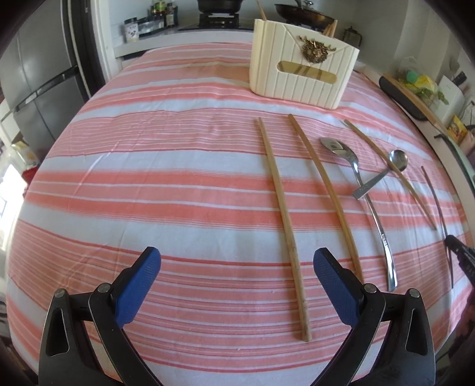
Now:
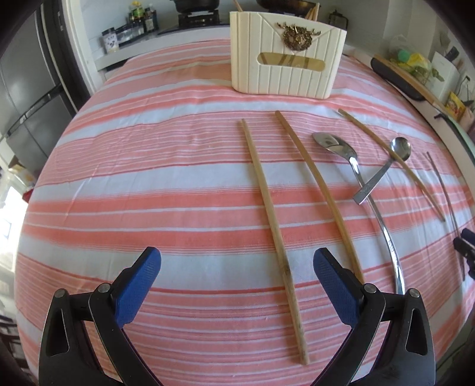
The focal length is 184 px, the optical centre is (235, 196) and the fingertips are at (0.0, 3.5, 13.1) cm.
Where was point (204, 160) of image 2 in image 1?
[223, 148]
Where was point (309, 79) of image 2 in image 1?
[321, 90]
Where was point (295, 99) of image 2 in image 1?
[307, 106]
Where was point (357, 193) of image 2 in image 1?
[356, 191]
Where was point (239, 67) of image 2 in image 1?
[259, 71]
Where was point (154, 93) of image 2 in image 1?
[175, 85]
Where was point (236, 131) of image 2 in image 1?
[253, 127]
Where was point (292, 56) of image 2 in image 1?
[307, 67]
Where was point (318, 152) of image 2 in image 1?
[324, 153]
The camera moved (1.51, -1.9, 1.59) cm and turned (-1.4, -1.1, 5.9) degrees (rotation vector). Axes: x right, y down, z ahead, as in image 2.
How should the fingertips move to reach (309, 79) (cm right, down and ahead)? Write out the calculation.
Match in image 1: (321, 90)
Lens distortion: too large to triangulate
Estimated depth ≈ 20.6 cm
Right of the camera ≈ 10.4 cm
Down from the camera ≈ -16.5 cm
From the fingertips = (right, down, depth) - fingertips = (10.4, -16.5, 20.6) - (0.0, 3.5, 13.1) = (10.4, -20.0, 7.5) cm
Would closing now pinch that exact spot? no
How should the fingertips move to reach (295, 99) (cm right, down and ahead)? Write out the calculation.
Match in image 1: (307, 106)
Lens distortion: too large to triangulate
Estimated depth ≈ 22.7 cm
Right of the camera ≈ 8.6 cm
Down from the camera ≈ -14.0 cm
From the fingertips = (right, down, depth) - fingertips = (8.6, -14.0, 22.7) - (0.0, 3.5, 13.1) = (8.6, -17.5, 9.6) cm
Would closing now pinch that exact spot? no
